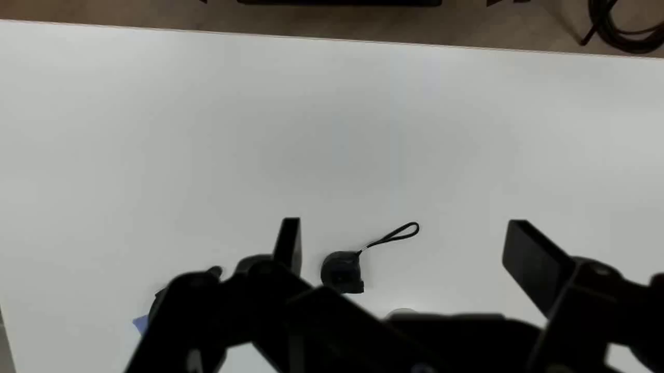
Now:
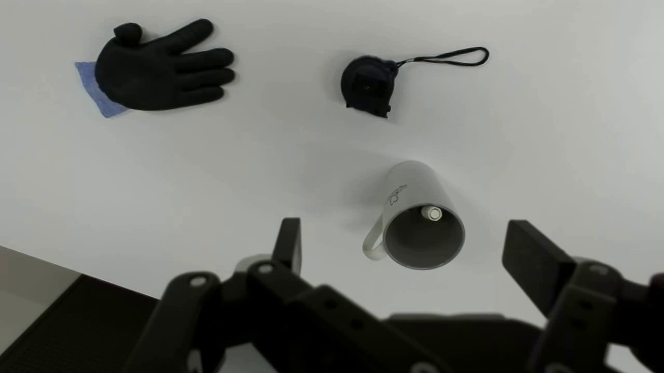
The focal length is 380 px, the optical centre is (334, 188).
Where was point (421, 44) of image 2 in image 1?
[368, 234]
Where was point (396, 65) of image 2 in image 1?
[356, 254]
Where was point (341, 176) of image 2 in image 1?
hidden
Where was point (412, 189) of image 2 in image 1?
hidden
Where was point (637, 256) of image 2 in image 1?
hidden
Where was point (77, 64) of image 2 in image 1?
[134, 320]
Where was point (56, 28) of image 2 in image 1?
[115, 302]
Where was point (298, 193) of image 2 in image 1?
hidden
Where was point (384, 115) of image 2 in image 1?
[361, 291]
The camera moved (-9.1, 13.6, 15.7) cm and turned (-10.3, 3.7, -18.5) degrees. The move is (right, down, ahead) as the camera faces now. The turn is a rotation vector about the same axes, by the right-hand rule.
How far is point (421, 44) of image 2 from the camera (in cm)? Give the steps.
Match in image 1: (368, 234)
Lens distortion: small
With the camera's turn undone = (368, 234) rotated by (10.3, -3.7, 18.5) degrees = (338, 171)
Shift in y = 171 − 44 = 127 px
Pixels from centre = 171 − 188 = -17 px
Depth = (focal length × move down − pixels from centre × move ahead) ÷ shift = (380 × 13.6 − (-17) × 15.7) ÷ 127 = (5168 − (-266.9)) ÷ 127 = 5434.9 ÷ 127 = 42.8 cm
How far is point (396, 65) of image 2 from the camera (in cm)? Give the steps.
Match in image 1: (356, 254)
Lens distortion: small
With the camera's turn undone = (356, 254) rotated by (10.3, -3.7, 18.5) degrees = (321, 186)
Shift in y = 186 − 65 = 121 px
Pixels from centre = 186 − 188 = -2 px
Depth = (focal length × move down − pixels from centre × move ahead) ÷ shift = (380 × 13.6 − (-2) × 15.7) ÷ 121 = (5168 − (-31.4)) ÷ 121 = 5199.4 ÷ 121 = 43.0 cm
